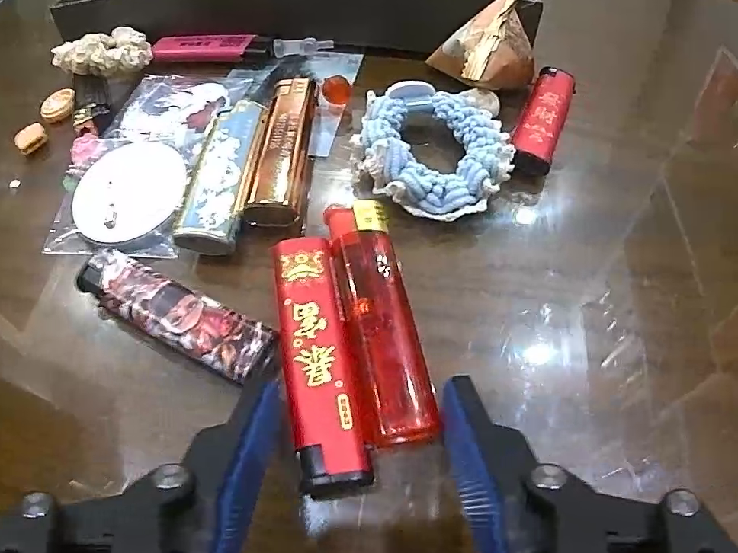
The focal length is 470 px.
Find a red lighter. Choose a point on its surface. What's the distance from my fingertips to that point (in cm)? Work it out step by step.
Where the fingertips would meet: pixel (361, 390), depth ≈ 12.9 cm
Red lighter: pixel (317, 360), depth ≈ 12.6 cm
Ahead = object depth − fingertip depth = 12.6 − 12.9 = -0.3 cm
Right of the fingertips ≈ -1.2 cm
Down from the fingertips ≈ -0.9 cm
Distance = √(ahead² + right² + down²) = √((-0.3)² + (-1.2)² + (-0.9)²) = 1.5 cm
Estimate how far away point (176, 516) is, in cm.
6.6
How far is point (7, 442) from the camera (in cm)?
12.2
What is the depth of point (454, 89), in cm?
22.2
